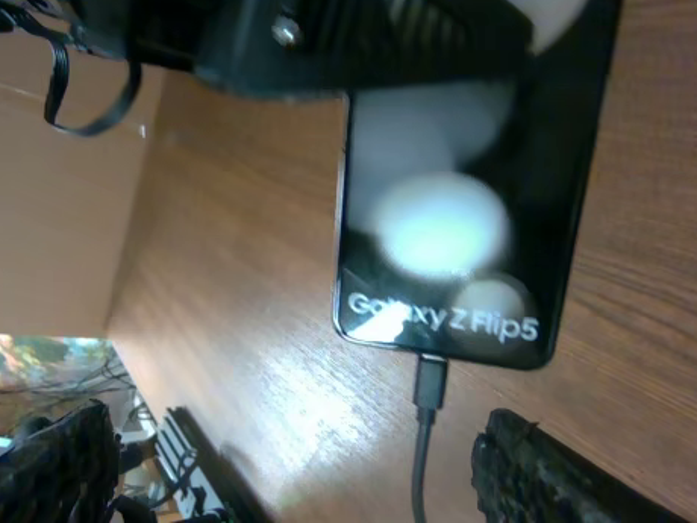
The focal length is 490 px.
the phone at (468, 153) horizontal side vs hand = right
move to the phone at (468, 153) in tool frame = right by 1.9 inches, up by 1.4 inches and forward by 2.8 inches
